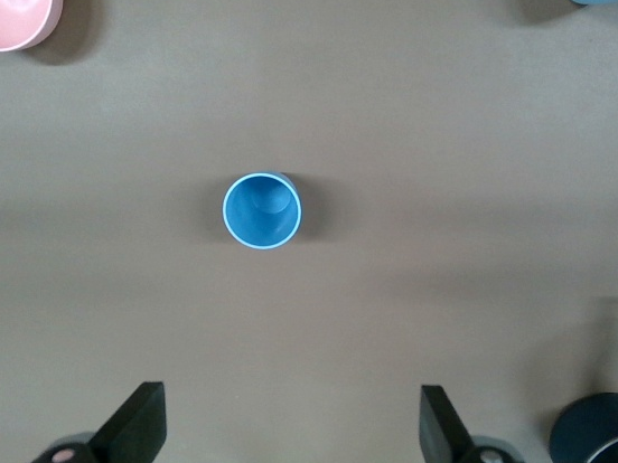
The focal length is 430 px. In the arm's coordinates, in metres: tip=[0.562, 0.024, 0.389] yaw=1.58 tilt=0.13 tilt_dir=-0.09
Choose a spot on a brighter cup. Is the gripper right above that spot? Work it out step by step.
Brighter cup: pixel (261, 205)
Spot straight below the gripper: (317, 210)
Error right in the picture: about -0.069 m
Error up in the picture: about 0.009 m
Picture right, in the arm's axes = (cos(yaw), sin(yaw)) = (cos(1.58), sin(1.58)) = (-0.009, 1.000)
Picture up, in the arm's axes = (-sin(yaw), cos(yaw)) = (-1.000, -0.009)
Move = error right * picture right + error up * picture up = -0.069 * (-0.009, 1.000) + 0.009 * (-1.000, -0.009) = (-0.008, -0.069) m
Target = tip + move = (0.562, 0.024) + (-0.008, -0.069) = (0.554, -0.045) m
Length of the move = sqrt((-0.008)^2 + (-0.069)^2) = 0.069 m
Lined up (within 0.02 m)? 0.069 >= 0.02, so no
